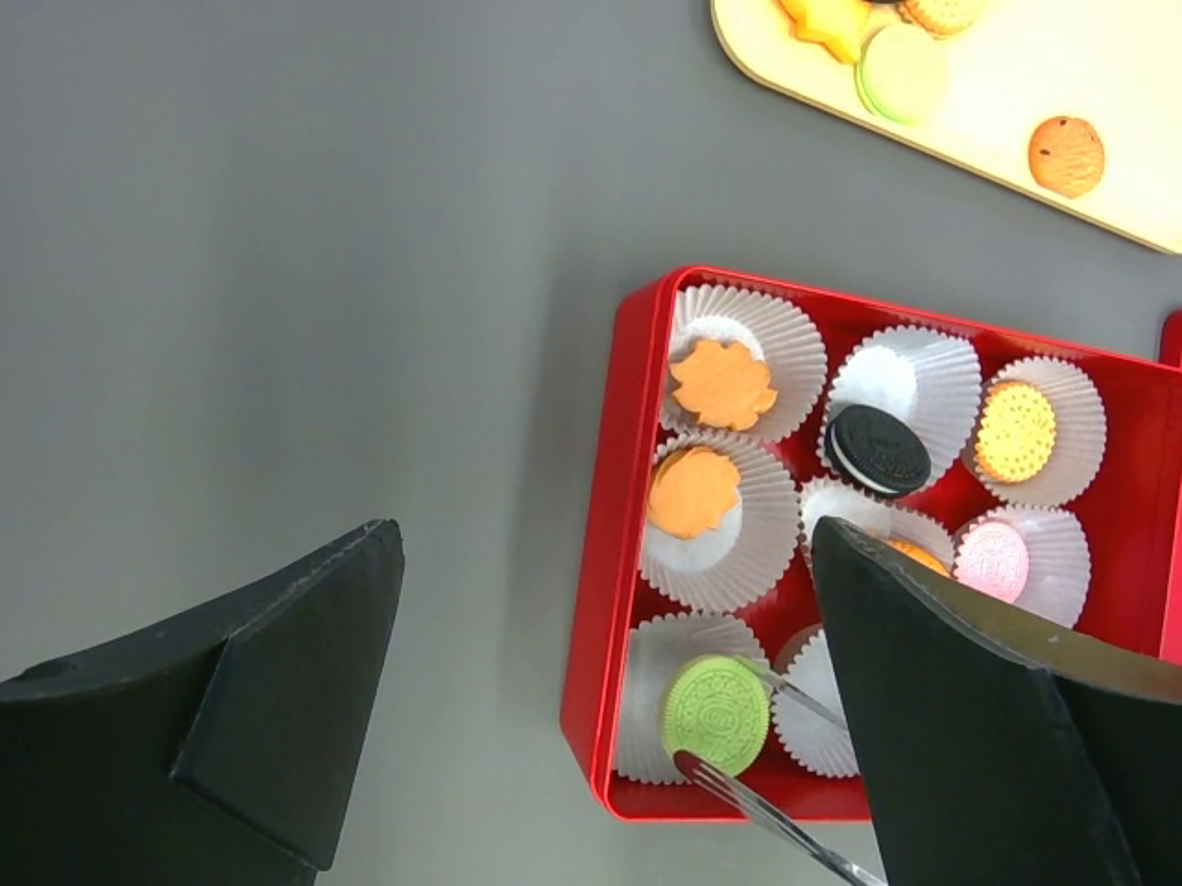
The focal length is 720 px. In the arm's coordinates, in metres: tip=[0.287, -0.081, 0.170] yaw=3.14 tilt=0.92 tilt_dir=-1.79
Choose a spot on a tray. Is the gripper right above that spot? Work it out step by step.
Tray: at (1090, 59)
Going straight down, the gripper lands at: (507, 498)
Gap right in the image: about 0.296 m
Gap up in the image: about 0.218 m
Image right, in the arm's axes = (cos(yaw), sin(yaw)) = (cos(3.14), sin(3.14)) = (-1.000, 0.002)
Image up, in the arm's axes = (-sin(yaw), cos(yaw)) = (-0.002, -1.000)
Move = gap right * image right + gap up * image up = 0.296 * (-1.000, 0.002) + 0.218 * (-0.002, -1.000) = (-0.296, -0.217) m
Goal = tip + move = (0.287, -0.081) + (-0.296, -0.217) = (-0.009, -0.298) m
Length of the move = sqrt((-0.296)^2 + (-0.217)^2) = 0.367 m
Lined up (within 0.02 m)? 0.367 >= 0.02, so no
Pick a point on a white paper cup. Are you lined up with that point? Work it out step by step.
White paper cup: at (769, 323)
Going straight down, the gripper lands at: (507, 498)
Gap right in the image: about 0.107 m
Gap up in the image: about 0.073 m
Image right, in the arm's axes = (cos(yaw), sin(yaw)) = (cos(3.14), sin(3.14)) = (-1.000, 0.002)
Image up, in the arm's axes = (-sin(yaw), cos(yaw)) = (-0.002, -1.000)
Move = gap right * image right + gap up * image up = 0.107 * (-1.000, 0.002) + 0.073 * (-0.002, -1.000) = (-0.107, -0.073) m
Goal = tip + move = (0.287, -0.081) + (-0.107, -0.073) = (0.180, -0.154) m
Length of the move = sqrt((-0.107)^2 + (-0.073)^2) = 0.130 m
Lined up (within 0.02 m)? 0.130 >= 0.02, so no
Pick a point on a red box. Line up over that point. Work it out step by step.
Red box: at (1127, 512)
Going straight down, the gripper lands at: (507, 498)
Gap right in the image: about 0.281 m
Gap up in the image: about -0.010 m
Image right, in the arm's axes = (cos(yaw), sin(yaw)) = (cos(3.14), sin(3.14)) = (-1.000, 0.002)
Image up, in the arm's axes = (-sin(yaw), cos(yaw)) = (-0.002, -1.000)
Move = gap right * image right + gap up * image up = 0.281 * (-1.000, 0.002) + (-0.010) * (-0.002, -1.000) = (-0.281, 0.011) m
Goal = tip + move = (0.287, -0.081) + (-0.281, 0.011) = (0.006, -0.070) m
Length of the move = sqrt((-0.281)^2 + 0.011^2) = 0.281 m
Lined up before moving (within 0.02 m)? 0.281 >= 0.02, so no
